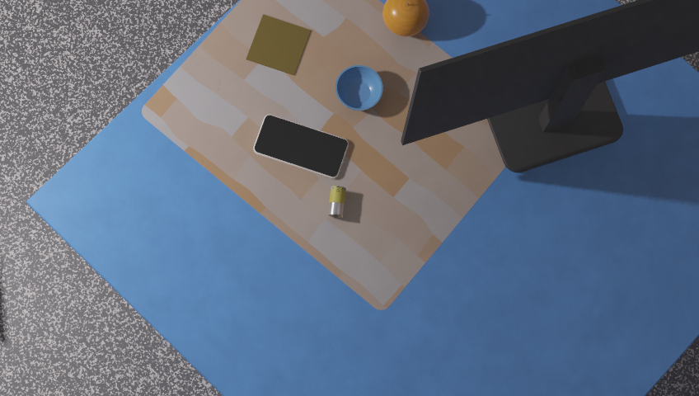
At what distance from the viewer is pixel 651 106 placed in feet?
7.80

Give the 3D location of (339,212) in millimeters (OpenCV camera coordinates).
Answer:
(-17, 24, 2286)

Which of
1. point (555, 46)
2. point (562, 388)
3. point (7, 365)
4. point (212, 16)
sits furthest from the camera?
point (212, 16)

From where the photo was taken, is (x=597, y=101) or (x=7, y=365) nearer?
(x=597, y=101)

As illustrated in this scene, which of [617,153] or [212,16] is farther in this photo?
[212,16]

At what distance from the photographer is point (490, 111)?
2.21m

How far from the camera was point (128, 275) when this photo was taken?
227.2 centimetres

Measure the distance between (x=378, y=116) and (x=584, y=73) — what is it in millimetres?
412

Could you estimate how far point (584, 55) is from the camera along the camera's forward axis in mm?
2077

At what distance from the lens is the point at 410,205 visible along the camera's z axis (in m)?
2.32

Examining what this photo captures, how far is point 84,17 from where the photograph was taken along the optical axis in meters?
3.13

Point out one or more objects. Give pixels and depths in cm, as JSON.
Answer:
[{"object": "battery", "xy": [336, 201], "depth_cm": 228.9}, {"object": "tile", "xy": [278, 44], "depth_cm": 238.0}]

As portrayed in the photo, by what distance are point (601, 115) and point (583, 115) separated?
0.104 ft

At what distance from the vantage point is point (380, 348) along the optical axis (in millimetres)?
2256

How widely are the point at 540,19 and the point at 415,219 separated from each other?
432 mm

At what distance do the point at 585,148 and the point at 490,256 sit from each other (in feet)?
0.83

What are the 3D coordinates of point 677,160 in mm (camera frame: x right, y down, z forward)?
(571, -65, 2356)

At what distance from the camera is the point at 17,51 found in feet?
10.17
